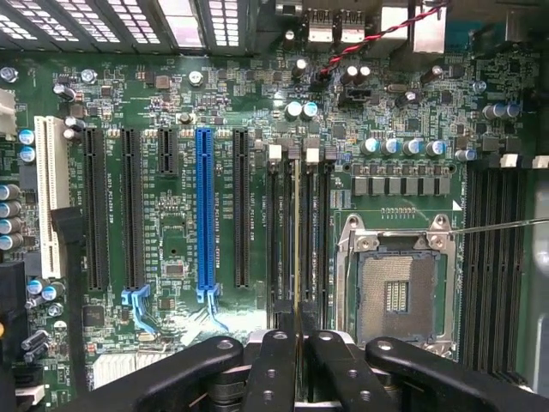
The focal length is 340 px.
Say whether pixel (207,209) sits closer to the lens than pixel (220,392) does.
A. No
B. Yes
A
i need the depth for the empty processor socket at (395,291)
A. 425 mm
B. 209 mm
B
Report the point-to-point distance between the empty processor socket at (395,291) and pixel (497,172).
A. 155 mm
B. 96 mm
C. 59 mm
B
